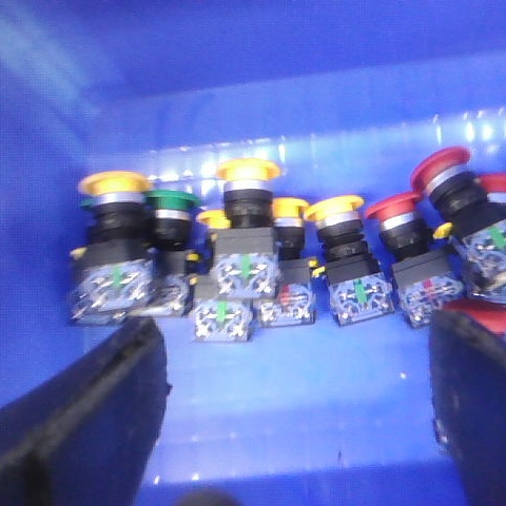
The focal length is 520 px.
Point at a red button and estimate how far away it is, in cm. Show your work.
Location: (455, 155)
Edges: (411, 184), (464, 148)
Apparent span = √((464 − 411)² + (184 − 148)²) = 64 px
Actual span ≈ 3.5 cm
Depth = focal length × actual span ÷ apparent span = 520 × 3.5 ÷ 64 = 28.4 cm
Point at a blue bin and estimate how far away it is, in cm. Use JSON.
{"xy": [343, 92], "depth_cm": 36.1}
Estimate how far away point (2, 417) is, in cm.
6.9
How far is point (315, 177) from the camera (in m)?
0.349
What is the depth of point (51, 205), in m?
0.308
